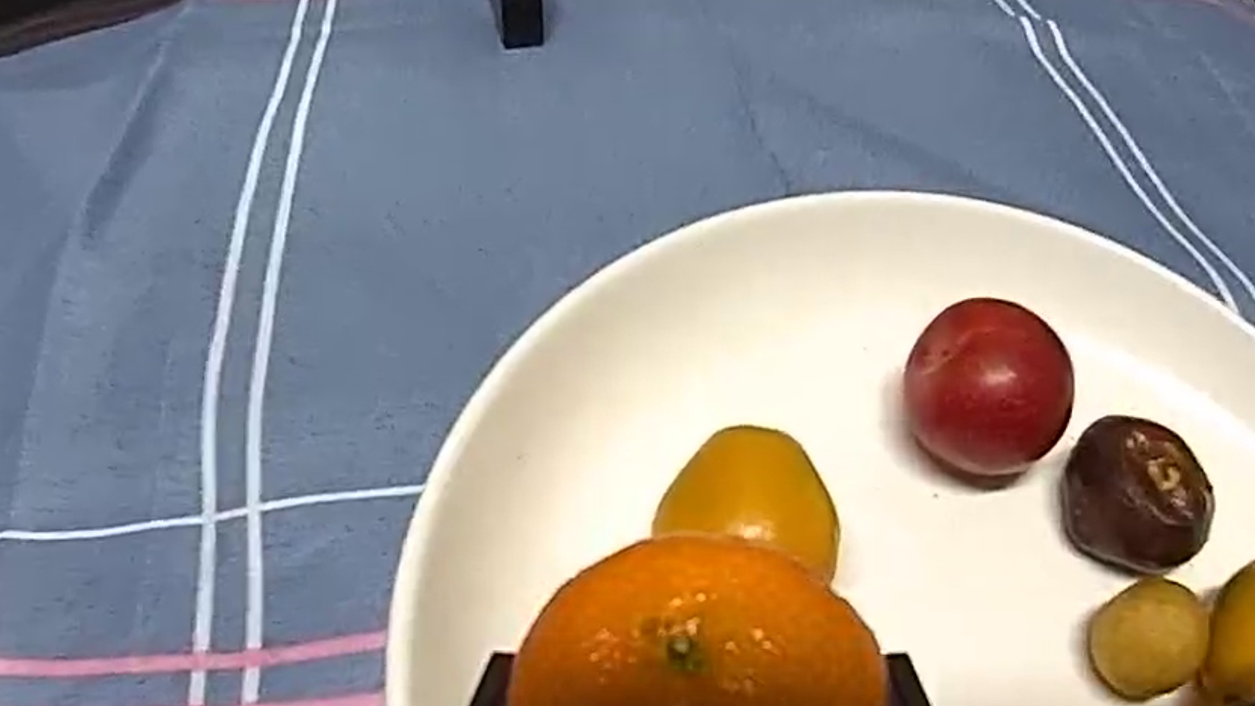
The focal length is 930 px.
the red apple @ <985, 374> aperture needed = 4.1 cm
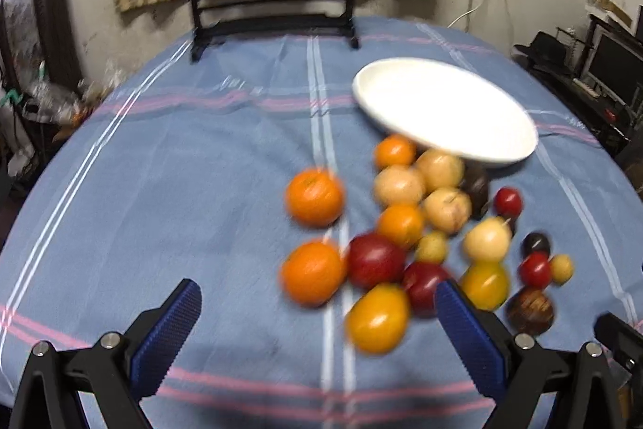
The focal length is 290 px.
the small orange fruit @ <315, 195> aperture needed = 4.5 cm
